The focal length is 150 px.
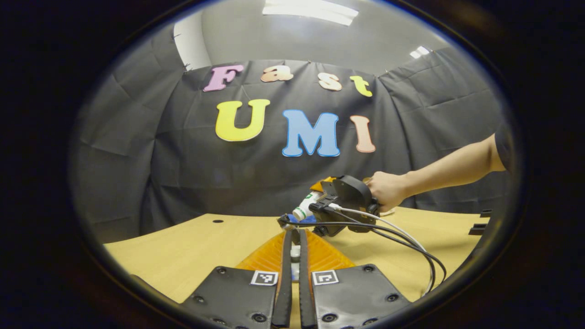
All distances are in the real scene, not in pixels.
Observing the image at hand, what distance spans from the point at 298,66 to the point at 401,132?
1.049m

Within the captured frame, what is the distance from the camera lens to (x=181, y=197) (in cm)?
75.9

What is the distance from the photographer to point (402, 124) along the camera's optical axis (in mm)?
864

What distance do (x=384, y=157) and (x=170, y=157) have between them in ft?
4.924

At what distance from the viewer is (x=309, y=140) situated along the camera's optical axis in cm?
86.9

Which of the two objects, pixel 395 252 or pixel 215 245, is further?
pixel 215 245

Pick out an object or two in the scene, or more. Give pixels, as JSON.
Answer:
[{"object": "tilted bottle", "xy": [305, 206]}]

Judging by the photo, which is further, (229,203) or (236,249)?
(229,203)

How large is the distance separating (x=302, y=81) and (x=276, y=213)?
1080 millimetres

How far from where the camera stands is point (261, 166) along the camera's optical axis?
828 millimetres

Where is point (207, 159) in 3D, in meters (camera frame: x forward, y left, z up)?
(0.785, 0.536, 0.054)

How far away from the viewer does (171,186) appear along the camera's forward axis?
28.95 inches

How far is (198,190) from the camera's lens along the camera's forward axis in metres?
0.783

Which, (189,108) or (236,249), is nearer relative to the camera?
(236,249)

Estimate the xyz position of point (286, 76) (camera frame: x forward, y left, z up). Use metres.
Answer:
(0.963, 0.072, 0.821)

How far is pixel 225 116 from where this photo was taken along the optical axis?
0.825 meters

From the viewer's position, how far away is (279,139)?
0.847 metres

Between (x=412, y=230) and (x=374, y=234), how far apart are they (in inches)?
6.41
